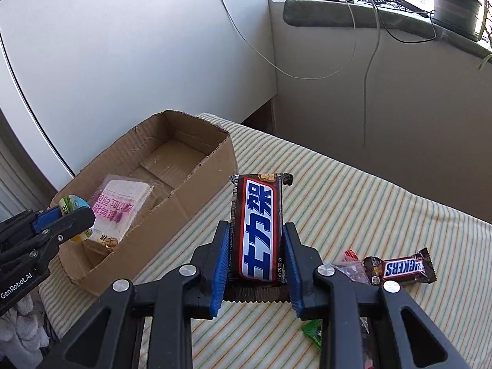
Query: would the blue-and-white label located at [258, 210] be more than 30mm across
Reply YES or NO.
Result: NO
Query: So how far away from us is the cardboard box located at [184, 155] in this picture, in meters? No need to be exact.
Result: approximately 0.34m
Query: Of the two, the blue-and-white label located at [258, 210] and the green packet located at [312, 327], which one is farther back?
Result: the green packet
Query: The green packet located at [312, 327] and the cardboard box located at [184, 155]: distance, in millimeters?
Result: approximately 294mm
